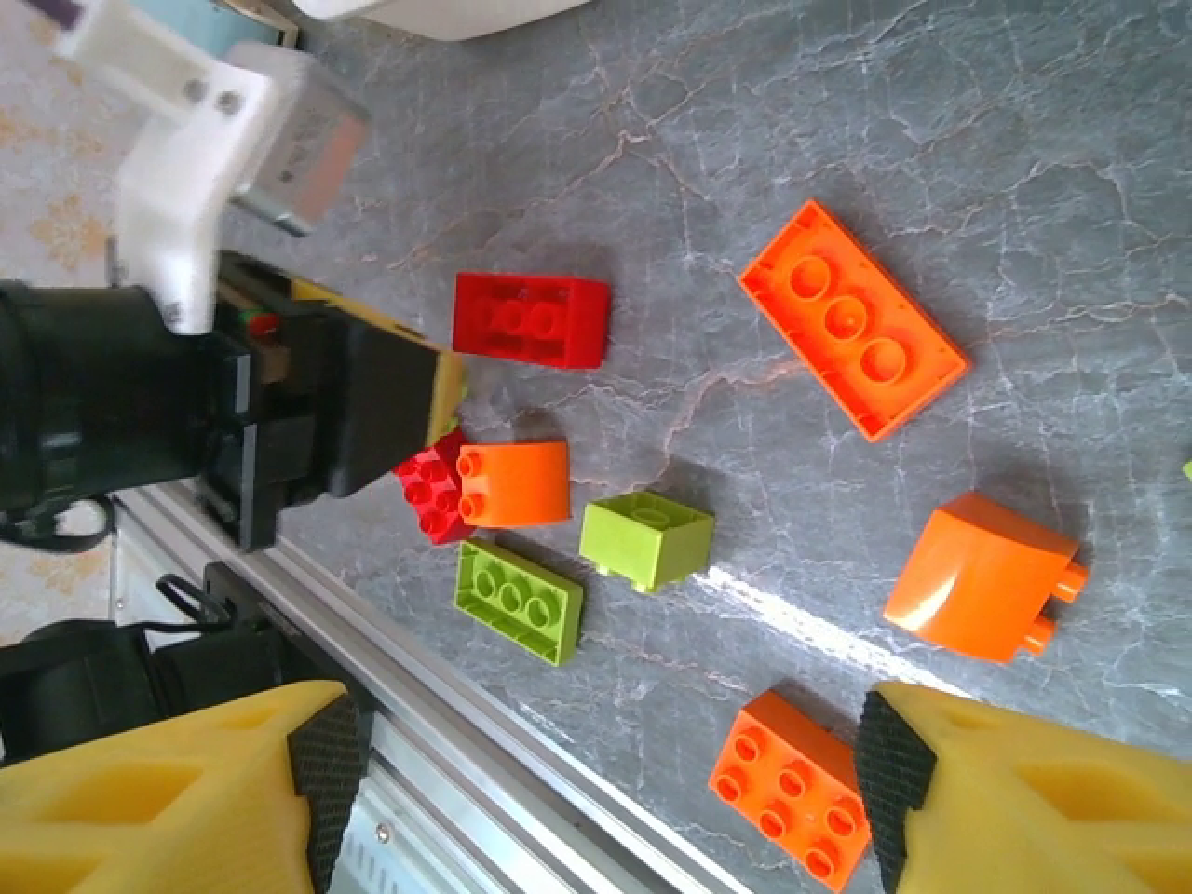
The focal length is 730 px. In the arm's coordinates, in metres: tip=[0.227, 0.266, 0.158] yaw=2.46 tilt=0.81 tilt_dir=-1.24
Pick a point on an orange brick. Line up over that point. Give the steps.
Orange brick: at (786, 783)
Going straight down, the gripper lands at: (909, 565)
Offset right in the image: about -0.038 m
Offset up in the image: about -0.074 m
Image right, in the arm's axes = (cos(yaw), sin(yaw)) = (cos(2.46), sin(2.46)) = (-0.777, 0.630)
Image up, in the arm's axes = (-sin(yaw), cos(yaw)) = (-0.630, -0.777)
Move = offset right * image right + offset up * image up = -0.038 * (-0.777, 0.630) + (-0.074) * (-0.630, -0.777) = (0.076, 0.034) m
New position = tip + move = (0.227, 0.266) + (0.076, 0.034) = (0.303, 0.300) m
Distance to move = sqrt(0.076^2 + 0.034^2) = 0.083 m
Lined up before moving (within 0.02 m)? 0.083 >= 0.02, so no
